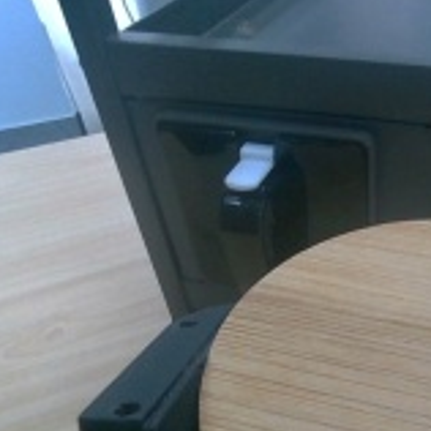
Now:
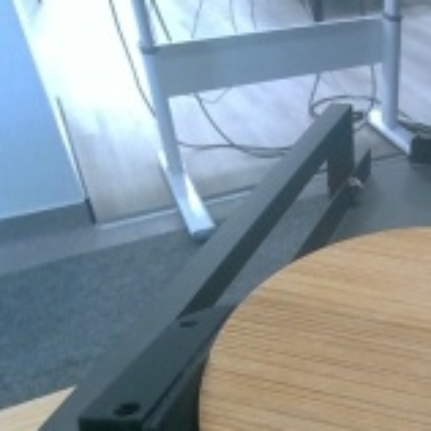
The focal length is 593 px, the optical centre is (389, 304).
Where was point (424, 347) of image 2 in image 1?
moved
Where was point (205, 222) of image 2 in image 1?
hidden
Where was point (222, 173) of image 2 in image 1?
hidden
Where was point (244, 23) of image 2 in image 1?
out of view
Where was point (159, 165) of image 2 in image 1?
hidden
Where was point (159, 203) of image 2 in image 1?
hidden
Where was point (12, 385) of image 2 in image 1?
hidden
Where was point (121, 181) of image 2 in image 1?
hidden
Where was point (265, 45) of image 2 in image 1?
out of view
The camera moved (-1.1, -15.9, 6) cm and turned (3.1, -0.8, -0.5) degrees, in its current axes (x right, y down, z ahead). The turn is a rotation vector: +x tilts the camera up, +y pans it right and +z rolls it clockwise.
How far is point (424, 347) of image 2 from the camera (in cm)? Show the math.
Same point in image 1: it moved, so can't triangulate
Depth by eye ≈ 7.1 cm
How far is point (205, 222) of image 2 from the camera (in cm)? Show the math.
Same point in image 1: hidden, so can't triangulate
Depth by eye ≈ 157.1 cm
